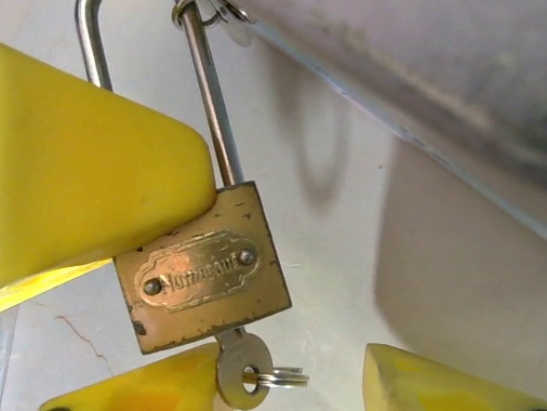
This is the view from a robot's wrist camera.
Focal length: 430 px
Distance of the surface at (189,318) from the lens? (Unit: centimetres) Round it.
8 centimeters
Can you tell how far the surface at (321,79) is from the camera? (Unit: centimetres) Round it.
12 centimeters
depth check: the surface at (339,354) vs the surface at (164,69), which is farther
The surface at (164,69)
